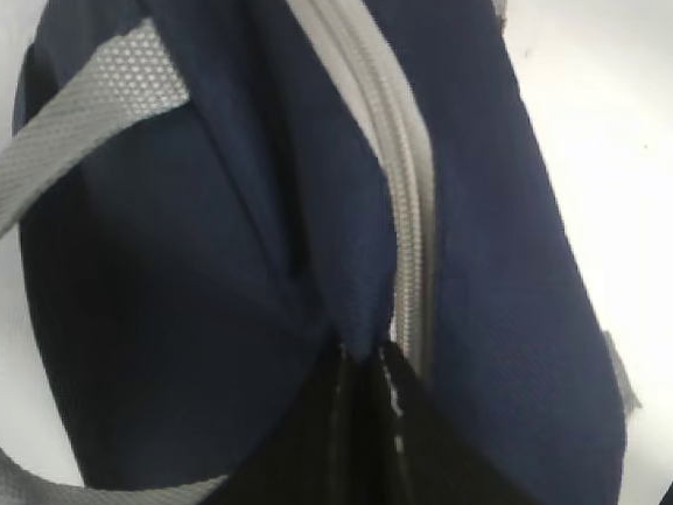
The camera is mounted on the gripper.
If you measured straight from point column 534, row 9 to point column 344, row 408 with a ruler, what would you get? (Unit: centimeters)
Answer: 38.0 cm.
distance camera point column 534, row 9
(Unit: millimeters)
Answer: 390 mm.
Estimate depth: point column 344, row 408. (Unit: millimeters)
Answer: 91 mm.
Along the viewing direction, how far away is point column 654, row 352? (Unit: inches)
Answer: 15.8 in.
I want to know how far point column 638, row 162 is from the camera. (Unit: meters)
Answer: 0.402 m.
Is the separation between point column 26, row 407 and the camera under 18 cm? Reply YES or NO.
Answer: NO.
